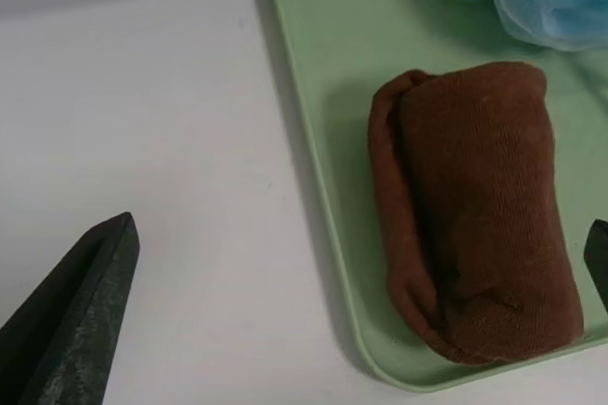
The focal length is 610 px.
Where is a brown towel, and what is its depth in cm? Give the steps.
Position in the image: (461, 142)
Edge pixels: (449, 74), (493, 360)
Size in the image = sqrt((493 - 449)^2 + (360 - 74)^2) = 289 px
Real size: about 12.1 cm
Depth = focal length * real size / size in the image = 610 * 12.1 / 289 = 25.5 cm
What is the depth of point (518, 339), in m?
0.243
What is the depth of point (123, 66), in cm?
29.3
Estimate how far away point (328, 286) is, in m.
0.296
